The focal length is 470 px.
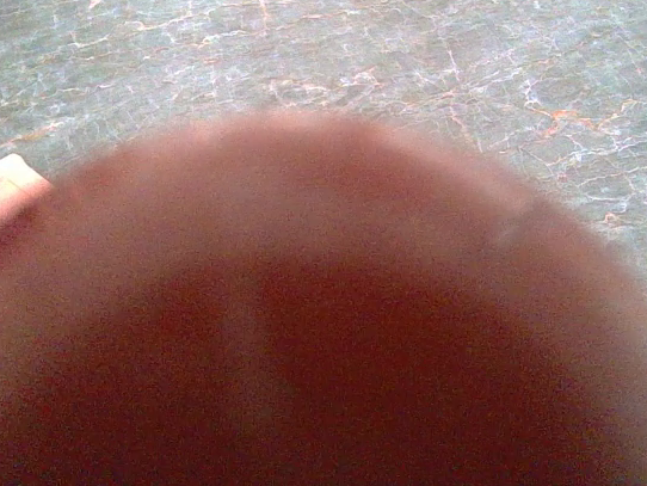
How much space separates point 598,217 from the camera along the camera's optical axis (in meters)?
0.28

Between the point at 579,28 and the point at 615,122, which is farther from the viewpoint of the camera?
the point at 579,28

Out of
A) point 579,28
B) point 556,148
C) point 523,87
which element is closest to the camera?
point 556,148

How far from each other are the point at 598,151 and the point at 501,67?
94 mm

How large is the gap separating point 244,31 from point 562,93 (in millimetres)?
256

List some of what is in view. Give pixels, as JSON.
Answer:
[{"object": "blurred red-brown mass", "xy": [319, 350]}]

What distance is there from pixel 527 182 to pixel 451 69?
10.9 cm

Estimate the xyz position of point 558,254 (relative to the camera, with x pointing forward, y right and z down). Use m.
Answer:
(0.260, 0.131, 0.007)

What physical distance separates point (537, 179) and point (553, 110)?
6.1 centimetres

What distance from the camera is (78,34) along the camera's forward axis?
0.41 metres

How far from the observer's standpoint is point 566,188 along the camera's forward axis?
287 millimetres

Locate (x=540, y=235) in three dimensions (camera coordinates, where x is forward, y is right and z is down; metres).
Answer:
(0.268, 0.125, -0.004)

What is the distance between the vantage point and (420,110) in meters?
0.33

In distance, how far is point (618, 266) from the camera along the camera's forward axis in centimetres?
26.0

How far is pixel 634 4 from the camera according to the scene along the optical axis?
35.7 centimetres

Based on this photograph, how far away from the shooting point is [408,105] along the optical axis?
0.33 metres

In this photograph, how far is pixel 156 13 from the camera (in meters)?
0.41

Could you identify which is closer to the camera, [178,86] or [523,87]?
[523,87]
